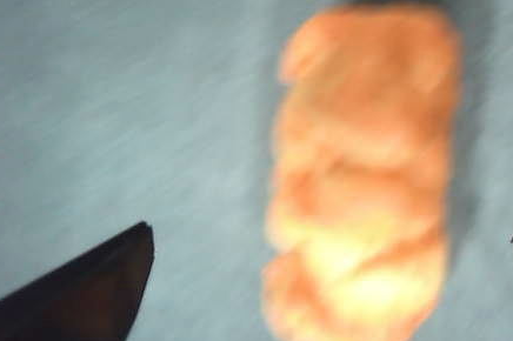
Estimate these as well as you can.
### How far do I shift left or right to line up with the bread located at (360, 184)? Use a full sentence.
The lateral move that lines the hand up with the bread located at (360, 184) is 0.7 cm to the right.

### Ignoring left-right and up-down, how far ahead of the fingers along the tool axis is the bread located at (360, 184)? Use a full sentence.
The approach-axis offset between the TCP and the bread located at (360, 184) is 4.1 cm.

